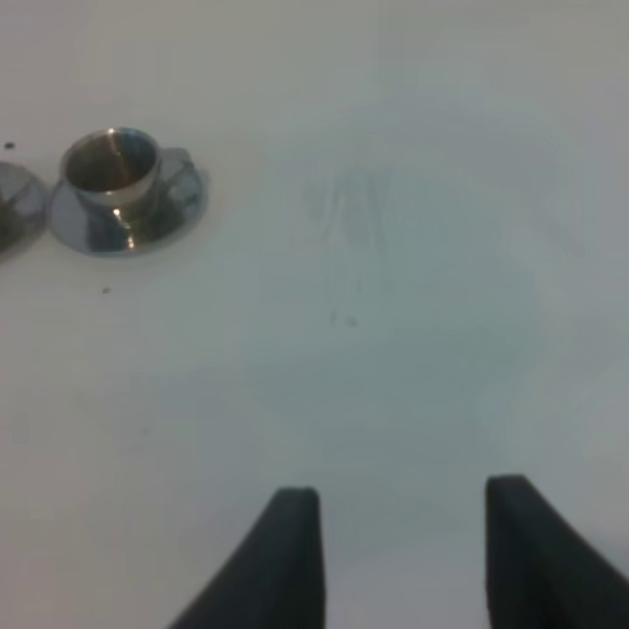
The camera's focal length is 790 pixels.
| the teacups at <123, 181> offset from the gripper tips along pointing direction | 38.6 cm. |
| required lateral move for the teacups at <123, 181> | Left. |
